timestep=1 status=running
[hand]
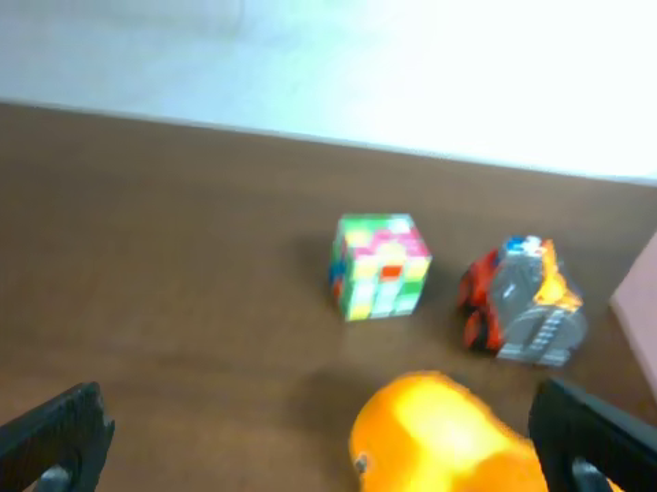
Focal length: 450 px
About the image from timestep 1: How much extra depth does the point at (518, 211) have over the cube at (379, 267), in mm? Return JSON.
{"estimate_mm": 189}
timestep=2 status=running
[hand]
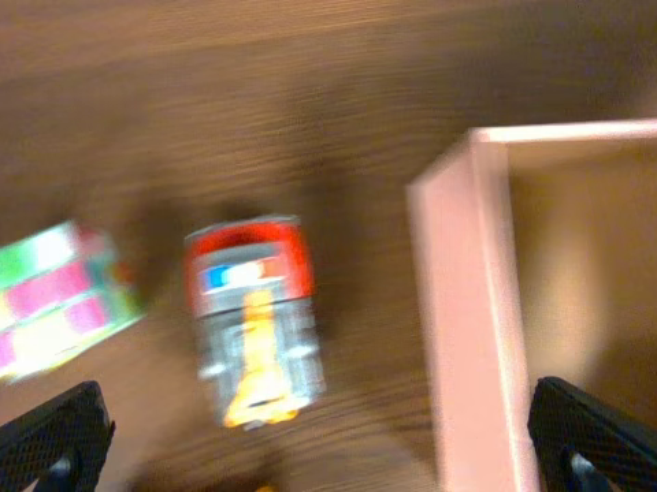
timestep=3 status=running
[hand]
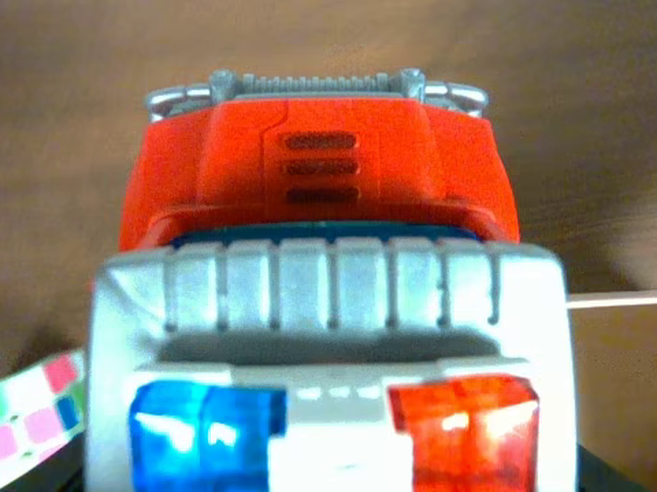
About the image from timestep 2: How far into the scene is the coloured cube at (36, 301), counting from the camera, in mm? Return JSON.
{"estimate_mm": 206}
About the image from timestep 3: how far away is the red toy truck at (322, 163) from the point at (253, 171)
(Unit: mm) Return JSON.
{"estimate_mm": 12}
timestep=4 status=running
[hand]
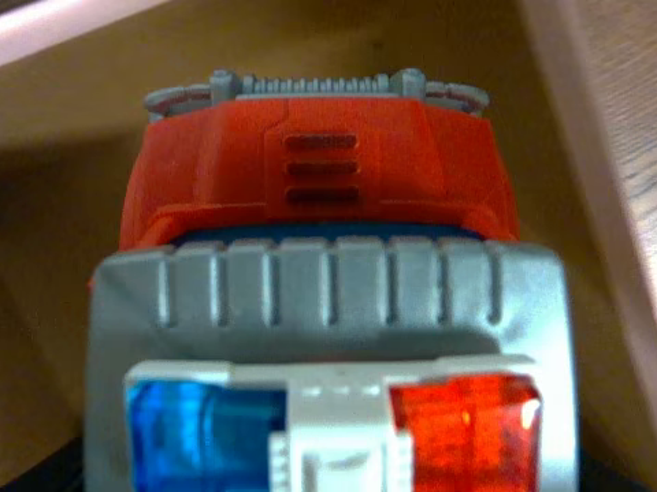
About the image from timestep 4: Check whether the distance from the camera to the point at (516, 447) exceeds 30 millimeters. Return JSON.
{"estimate": true}
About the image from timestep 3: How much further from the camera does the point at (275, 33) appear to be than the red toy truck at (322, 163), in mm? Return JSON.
{"estimate_mm": 231}
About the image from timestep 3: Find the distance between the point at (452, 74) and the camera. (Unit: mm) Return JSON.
{"estimate_mm": 314}
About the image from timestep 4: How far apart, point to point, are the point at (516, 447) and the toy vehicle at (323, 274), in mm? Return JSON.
{"estimate_mm": 32}
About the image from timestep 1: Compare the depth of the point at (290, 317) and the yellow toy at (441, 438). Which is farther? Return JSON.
{"estimate": "point at (290, 317)"}
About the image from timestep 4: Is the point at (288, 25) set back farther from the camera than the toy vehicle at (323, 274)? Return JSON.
{"estimate": true}
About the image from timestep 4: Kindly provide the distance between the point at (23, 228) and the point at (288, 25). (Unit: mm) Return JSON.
{"estimate_mm": 135}
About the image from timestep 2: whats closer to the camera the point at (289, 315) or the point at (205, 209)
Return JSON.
{"estimate": "point at (289, 315)"}
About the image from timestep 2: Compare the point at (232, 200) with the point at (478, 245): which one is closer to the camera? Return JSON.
{"estimate": "point at (478, 245)"}
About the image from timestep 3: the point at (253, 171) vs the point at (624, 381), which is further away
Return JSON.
{"estimate": "point at (624, 381)"}
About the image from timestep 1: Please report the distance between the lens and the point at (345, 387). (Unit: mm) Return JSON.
{"estimate_mm": 292}
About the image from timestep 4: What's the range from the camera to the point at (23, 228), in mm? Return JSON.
{"estimate_mm": 177}
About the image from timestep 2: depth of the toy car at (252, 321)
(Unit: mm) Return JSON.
{"estimate_mm": 200}
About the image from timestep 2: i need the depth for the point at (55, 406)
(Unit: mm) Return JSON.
{"estimate_mm": 78}
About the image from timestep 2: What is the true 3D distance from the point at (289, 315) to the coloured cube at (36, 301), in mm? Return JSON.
{"estimate_mm": 119}
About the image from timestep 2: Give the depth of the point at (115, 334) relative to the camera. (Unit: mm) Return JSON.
{"estimate_mm": 261}
